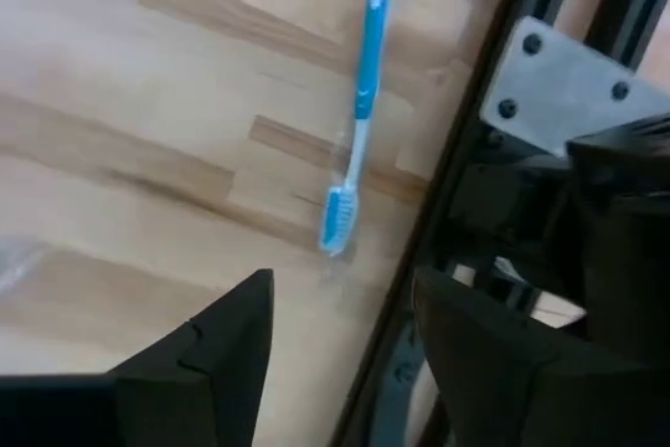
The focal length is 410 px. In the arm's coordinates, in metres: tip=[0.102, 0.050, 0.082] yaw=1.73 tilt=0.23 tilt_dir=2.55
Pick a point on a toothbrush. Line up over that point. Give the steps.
Toothbrush: pixel (341, 211)
Spot straight below the gripper: (304, 220)
Offset right in the image ≈ 0.015 m
Offset up in the image ≈ 0.006 m
Image right, in the arm's axes = (cos(yaw), sin(yaw)) = (cos(1.73), sin(1.73)) = (-0.159, 0.987)
Image up, in the arm's axes = (-sin(yaw), cos(yaw)) = (-0.987, -0.159)
Move = offset right * image right + offset up * image up = 0.015 * (-0.159, 0.987) + 0.006 * (-0.987, -0.159) = (-0.008, 0.014) m
Target = tip + move = (0.102, 0.050) + (-0.008, 0.014) = (0.094, 0.064) m
Distance to move = sqrt((-0.008)^2 + 0.014^2) = 0.016 m
Lined up already (within 0.02 m)? 0.016 < 0.02, so yes
